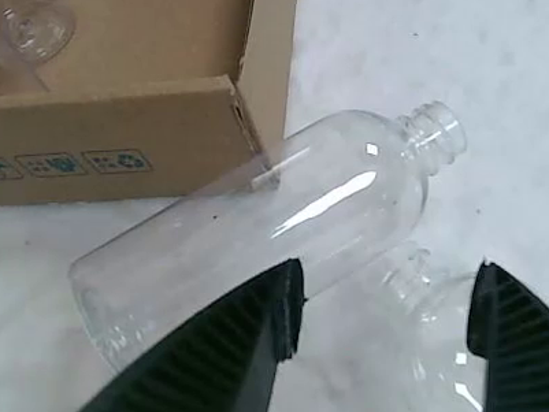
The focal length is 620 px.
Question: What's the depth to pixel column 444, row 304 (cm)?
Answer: 17.7 cm.

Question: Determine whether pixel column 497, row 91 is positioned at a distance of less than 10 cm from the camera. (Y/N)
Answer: N.

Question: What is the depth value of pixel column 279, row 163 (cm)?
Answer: 20.6 cm.

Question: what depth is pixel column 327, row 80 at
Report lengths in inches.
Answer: 9.0 in.

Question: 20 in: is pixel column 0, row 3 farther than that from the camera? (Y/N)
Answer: N.

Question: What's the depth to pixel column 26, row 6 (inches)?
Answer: 10.8 in.

